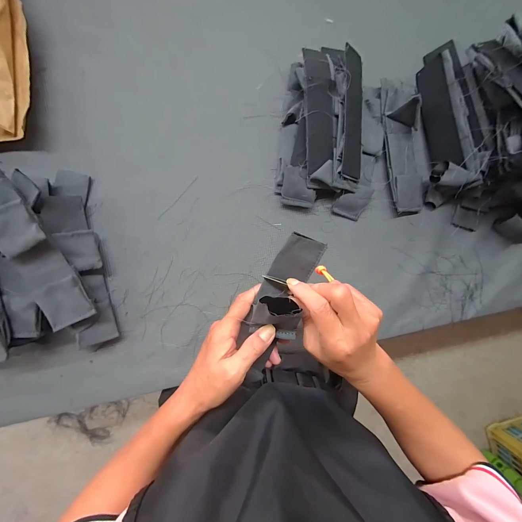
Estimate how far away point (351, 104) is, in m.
0.340
